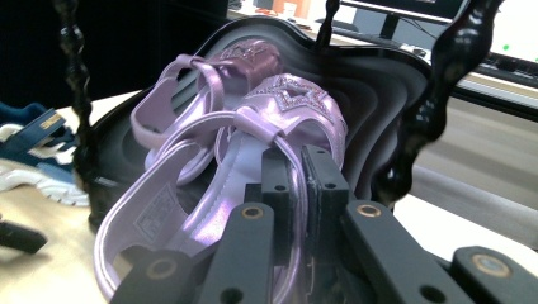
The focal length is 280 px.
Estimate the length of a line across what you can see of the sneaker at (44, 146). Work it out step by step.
Physical size ≈ 10.4 cm
Opposite edges: (44, 108), (44, 194)
Size in the image = 194 - 108 = 86 px
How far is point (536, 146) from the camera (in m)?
0.958
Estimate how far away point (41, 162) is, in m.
0.309
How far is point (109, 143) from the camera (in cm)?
26.8
